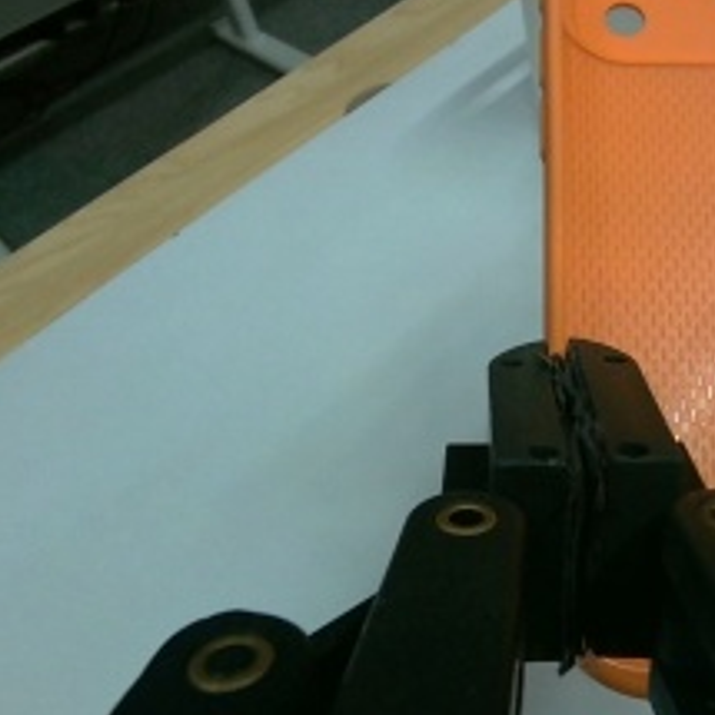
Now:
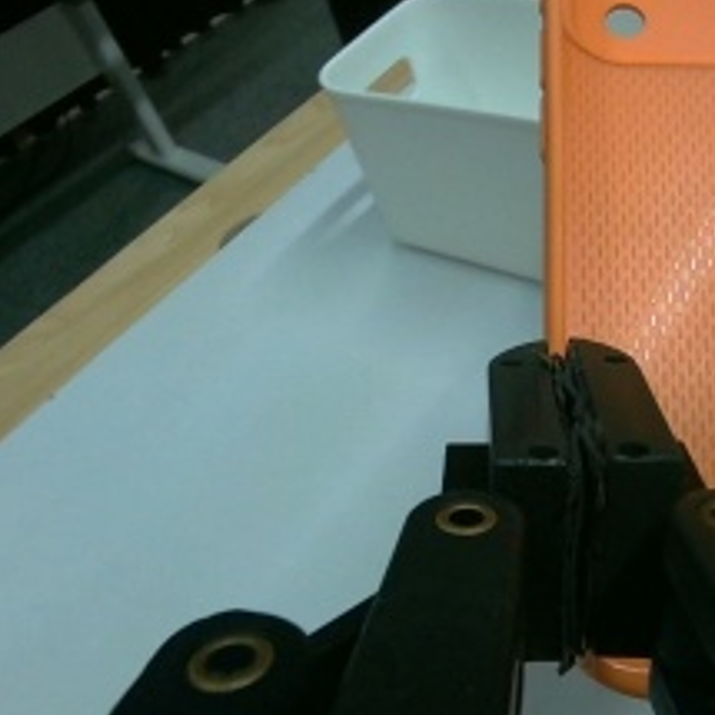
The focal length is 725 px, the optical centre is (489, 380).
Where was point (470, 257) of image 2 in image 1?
hidden
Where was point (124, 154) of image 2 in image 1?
[205, 32]
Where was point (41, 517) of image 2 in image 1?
[169, 347]
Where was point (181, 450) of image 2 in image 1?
[315, 301]
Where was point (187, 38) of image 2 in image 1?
out of view
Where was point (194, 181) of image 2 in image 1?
[276, 68]
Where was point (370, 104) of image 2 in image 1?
out of view
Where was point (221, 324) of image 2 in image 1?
[357, 182]
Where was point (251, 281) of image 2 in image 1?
[389, 143]
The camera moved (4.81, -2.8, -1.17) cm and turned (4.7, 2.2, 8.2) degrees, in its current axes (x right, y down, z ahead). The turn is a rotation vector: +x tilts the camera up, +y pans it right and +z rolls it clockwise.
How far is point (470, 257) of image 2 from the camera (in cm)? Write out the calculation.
Same point in image 1: hidden, so can't triangulate
Estimated depth ~ 35.7 cm
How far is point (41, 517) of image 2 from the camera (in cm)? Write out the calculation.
Same point in image 1: (169, 347)
Lens distortion: small
With the camera's turn undone = (169, 347) rotated by (-4.7, -2.2, -8.2) degrees = (137, 455)
Shift in x = 137 - 41 = 96 px
Pixels from centre = 137 - 489 = -352 px
Depth = (focal length * move right - pixels from centre * move ahead) / shift = (725 * 4.81 - (-352) * (-1.17)) / 96 = (3487.25 - 411.84) / 96 = 3075.41 / 96 = 32.0 cm
